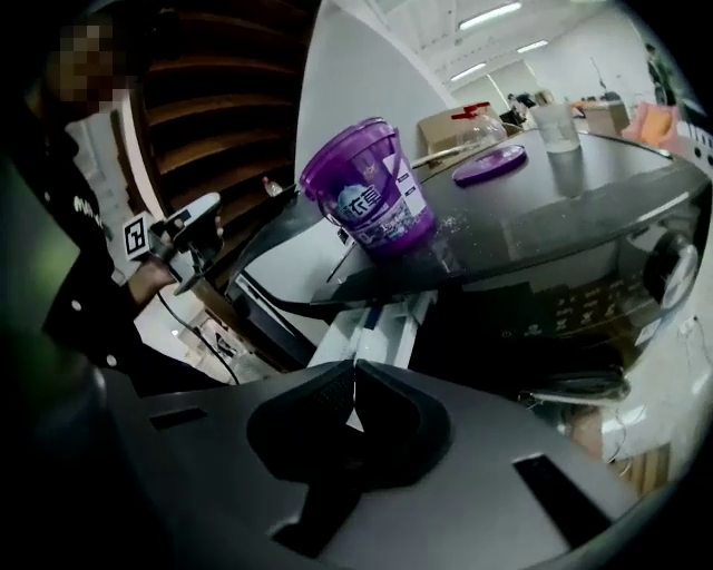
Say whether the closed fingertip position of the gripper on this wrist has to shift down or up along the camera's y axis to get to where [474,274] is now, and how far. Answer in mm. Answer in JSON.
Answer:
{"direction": "up", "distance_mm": 57}

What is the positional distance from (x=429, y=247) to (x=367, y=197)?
9.9 centimetres

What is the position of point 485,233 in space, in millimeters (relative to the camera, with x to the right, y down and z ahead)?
(128, -47, 142)

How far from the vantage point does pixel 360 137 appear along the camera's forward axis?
0.157 metres

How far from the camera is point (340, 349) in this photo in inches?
11.22

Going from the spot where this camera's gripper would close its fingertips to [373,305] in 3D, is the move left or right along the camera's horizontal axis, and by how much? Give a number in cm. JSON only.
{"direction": "right", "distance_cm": 3.4}

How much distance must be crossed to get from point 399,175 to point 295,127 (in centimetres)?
171.5

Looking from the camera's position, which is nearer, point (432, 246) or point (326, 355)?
point (432, 246)

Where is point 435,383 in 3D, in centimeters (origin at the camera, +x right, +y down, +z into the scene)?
(3.7, 4.9, 6.9)

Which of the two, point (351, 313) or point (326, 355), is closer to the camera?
point (326, 355)

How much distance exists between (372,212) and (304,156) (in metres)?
1.701

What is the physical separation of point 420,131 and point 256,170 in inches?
53.07

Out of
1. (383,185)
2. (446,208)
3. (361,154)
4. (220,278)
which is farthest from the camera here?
(220,278)

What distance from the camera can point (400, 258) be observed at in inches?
8.84

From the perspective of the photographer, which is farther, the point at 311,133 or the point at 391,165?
the point at 311,133

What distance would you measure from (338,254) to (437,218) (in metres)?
0.390

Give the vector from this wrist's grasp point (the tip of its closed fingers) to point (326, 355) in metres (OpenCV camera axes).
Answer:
(-0.043, 0.073, 0.159)

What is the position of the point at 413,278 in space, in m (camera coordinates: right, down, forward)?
(0.059, -0.001, 0.169)

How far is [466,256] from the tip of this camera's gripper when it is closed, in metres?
0.134

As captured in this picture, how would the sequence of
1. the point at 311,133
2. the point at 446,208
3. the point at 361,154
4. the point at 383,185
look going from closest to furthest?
the point at 361,154, the point at 383,185, the point at 446,208, the point at 311,133

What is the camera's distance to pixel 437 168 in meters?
0.622

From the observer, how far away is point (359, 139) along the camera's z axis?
157 millimetres

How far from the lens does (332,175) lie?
0.606 feet

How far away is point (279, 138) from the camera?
1114mm

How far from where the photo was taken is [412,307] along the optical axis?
0.201m

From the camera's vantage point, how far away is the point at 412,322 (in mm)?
194

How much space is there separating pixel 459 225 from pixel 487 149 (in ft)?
1.421
